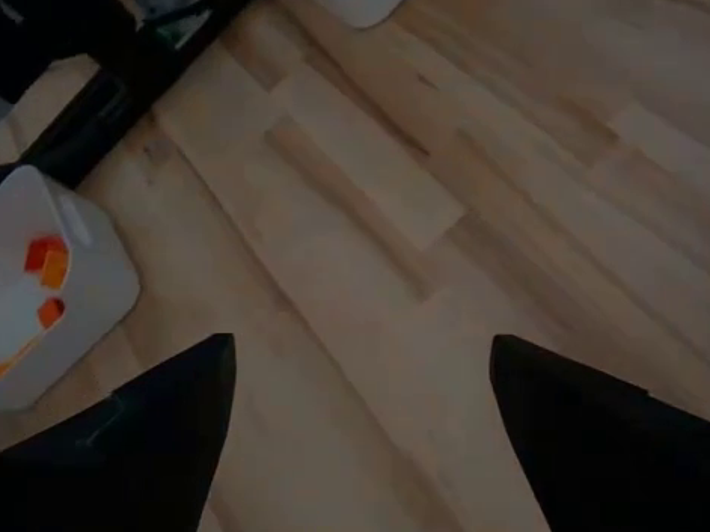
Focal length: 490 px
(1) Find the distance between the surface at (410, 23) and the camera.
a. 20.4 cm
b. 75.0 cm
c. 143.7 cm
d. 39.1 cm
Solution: d.
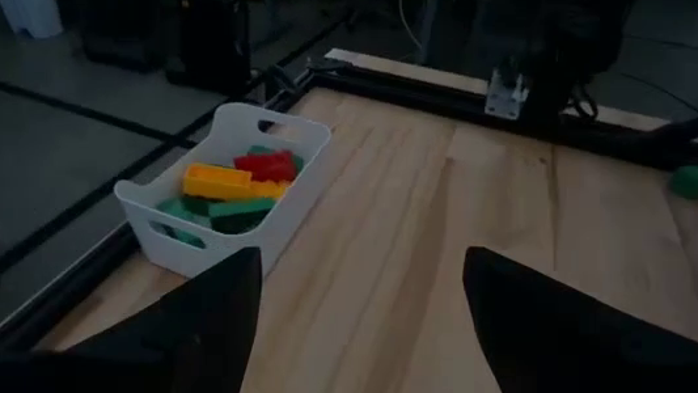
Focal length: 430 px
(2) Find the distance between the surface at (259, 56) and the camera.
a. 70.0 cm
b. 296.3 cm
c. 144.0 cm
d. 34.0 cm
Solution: b.
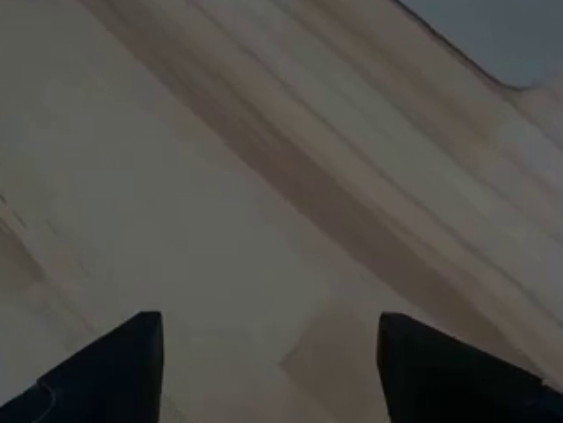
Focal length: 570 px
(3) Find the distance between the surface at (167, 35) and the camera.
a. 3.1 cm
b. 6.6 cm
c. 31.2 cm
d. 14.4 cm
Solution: c.
